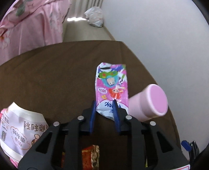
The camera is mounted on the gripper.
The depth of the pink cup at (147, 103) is 0.087 m.
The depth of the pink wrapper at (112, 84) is 0.144 m.
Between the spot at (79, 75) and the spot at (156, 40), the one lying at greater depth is the spot at (156, 40).
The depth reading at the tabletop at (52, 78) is 0.124 m.
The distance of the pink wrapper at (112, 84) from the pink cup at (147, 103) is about 0.072 m.
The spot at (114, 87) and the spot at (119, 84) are 0.010 m apart.
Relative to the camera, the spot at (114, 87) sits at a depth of 0.142 m.
